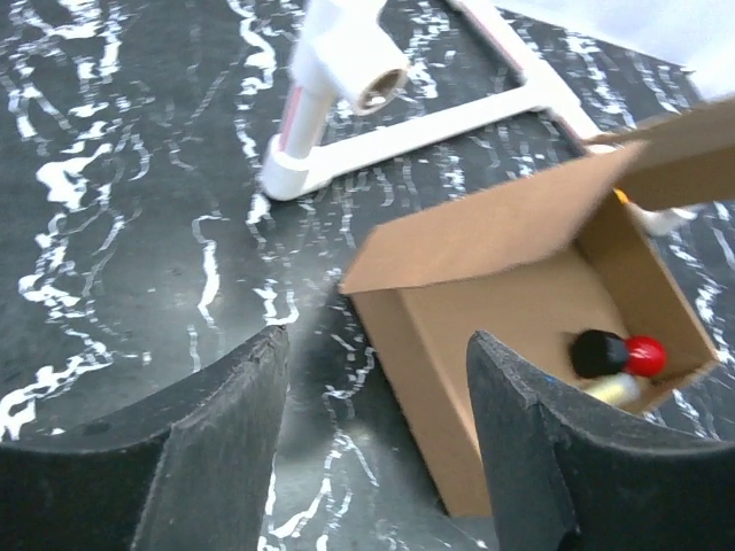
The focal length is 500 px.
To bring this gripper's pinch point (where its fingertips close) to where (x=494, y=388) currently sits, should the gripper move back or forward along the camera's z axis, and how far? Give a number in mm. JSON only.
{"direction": "back", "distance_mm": 34}

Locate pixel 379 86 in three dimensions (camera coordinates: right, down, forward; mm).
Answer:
(7, -99, 262)

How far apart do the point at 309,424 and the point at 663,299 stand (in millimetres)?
322

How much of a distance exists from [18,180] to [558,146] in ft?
1.658

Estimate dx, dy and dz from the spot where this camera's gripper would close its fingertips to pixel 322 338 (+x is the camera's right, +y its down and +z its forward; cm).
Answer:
(-3.3, 2.4, 19.3)

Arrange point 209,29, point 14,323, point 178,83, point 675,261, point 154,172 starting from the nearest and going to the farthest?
point 14,323, point 154,172, point 178,83, point 209,29, point 675,261

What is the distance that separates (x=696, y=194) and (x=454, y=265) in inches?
10.90

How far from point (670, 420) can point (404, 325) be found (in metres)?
0.286

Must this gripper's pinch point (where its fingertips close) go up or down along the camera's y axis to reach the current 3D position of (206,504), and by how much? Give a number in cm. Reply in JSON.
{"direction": "down", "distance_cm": 2.0}

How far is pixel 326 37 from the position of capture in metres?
0.247

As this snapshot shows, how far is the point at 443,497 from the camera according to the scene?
0.316 m

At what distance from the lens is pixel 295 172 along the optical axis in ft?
1.120

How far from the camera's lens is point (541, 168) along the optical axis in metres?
0.526

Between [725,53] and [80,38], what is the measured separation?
910mm

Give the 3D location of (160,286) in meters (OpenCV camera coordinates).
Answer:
(-0.131, 0.007, 0.318)

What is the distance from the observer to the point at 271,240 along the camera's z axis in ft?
1.192

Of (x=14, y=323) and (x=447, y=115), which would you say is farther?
(x=447, y=115)

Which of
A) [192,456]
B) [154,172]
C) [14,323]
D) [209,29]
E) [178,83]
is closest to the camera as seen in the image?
[192,456]

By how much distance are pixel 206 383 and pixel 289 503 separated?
21.8cm

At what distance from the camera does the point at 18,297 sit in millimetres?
286

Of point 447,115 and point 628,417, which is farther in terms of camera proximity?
point 447,115

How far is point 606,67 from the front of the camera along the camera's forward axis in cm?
69.8

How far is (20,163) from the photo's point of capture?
0.321 metres

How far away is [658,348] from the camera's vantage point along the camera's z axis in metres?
0.410

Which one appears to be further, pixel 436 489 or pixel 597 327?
pixel 597 327

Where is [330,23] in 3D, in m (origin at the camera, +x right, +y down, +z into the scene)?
(-0.018, -0.122, 0.242)

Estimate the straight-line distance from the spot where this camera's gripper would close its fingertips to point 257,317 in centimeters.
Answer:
19.8
